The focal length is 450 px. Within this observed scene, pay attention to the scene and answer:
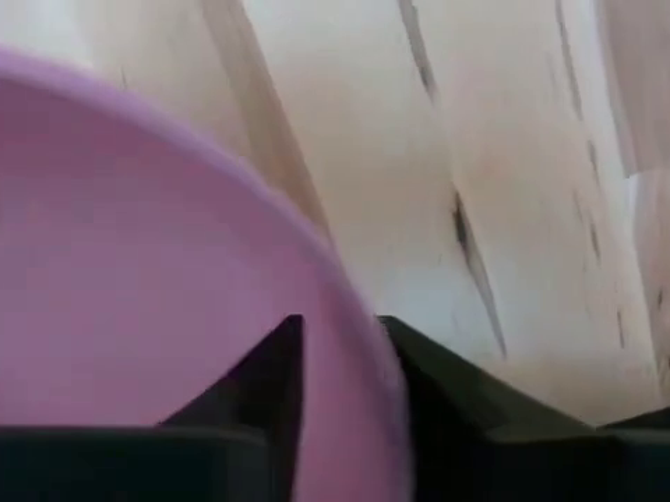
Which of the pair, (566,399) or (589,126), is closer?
(589,126)

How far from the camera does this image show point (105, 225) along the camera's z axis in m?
0.128

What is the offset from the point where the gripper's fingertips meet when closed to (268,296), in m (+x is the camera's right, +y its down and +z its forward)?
(-0.022, -0.005, 0.028)

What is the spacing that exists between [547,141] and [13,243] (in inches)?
6.21

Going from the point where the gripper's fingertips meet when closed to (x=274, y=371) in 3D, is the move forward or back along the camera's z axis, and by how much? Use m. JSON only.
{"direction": "back", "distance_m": 0.037}

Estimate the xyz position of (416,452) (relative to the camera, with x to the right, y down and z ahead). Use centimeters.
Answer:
(1.4, 3.6, 8.1)

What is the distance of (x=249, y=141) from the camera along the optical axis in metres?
0.130

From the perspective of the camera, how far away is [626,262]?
148 mm

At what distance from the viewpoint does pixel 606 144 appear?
0.136 m

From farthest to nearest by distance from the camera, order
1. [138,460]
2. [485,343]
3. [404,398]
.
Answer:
[485,343]
[404,398]
[138,460]

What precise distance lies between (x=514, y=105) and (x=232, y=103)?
0.261ft

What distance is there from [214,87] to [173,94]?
0.039 feet

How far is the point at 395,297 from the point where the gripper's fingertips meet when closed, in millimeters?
42

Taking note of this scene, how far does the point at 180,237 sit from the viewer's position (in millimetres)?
132

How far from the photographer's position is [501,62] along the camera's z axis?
0.420 feet

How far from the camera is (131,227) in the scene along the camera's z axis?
0.130 metres

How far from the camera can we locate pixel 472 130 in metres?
0.133

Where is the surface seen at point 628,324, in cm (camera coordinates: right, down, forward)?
(9.5, 2.4, 15.5)

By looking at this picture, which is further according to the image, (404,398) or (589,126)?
(589,126)

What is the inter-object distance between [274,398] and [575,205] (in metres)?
0.117

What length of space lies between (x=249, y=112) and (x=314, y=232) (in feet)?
0.132

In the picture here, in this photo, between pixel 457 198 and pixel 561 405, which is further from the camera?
pixel 561 405

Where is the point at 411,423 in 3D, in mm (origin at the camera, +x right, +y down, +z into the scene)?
(14, 31, 82)

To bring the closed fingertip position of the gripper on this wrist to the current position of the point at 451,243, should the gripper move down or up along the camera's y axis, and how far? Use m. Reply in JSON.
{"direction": "up", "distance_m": 0.022}

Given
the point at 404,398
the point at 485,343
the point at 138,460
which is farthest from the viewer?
the point at 485,343

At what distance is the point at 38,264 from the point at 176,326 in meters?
0.045

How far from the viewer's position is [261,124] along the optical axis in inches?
5.08
